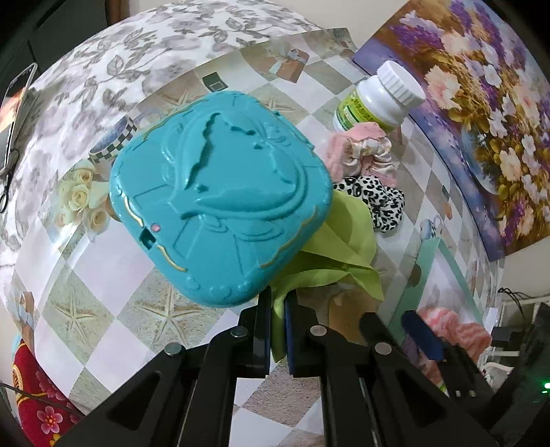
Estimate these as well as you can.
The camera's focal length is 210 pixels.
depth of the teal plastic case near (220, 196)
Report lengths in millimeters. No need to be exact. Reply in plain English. That's 68 millimetres.
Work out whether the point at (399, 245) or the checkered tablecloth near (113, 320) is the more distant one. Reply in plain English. the point at (399, 245)
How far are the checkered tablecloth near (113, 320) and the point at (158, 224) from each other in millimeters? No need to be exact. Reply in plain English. Roughly 119 millimetres.
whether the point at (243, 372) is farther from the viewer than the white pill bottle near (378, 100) Nope
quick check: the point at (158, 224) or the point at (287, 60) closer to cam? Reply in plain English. the point at (158, 224)
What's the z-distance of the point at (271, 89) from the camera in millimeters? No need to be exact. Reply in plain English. I'd estimate 191 millimetres.
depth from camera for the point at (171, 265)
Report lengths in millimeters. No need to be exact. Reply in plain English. Depth: 62 millimetres.
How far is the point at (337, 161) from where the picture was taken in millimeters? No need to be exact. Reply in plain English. Estimated at 157 millimetres.
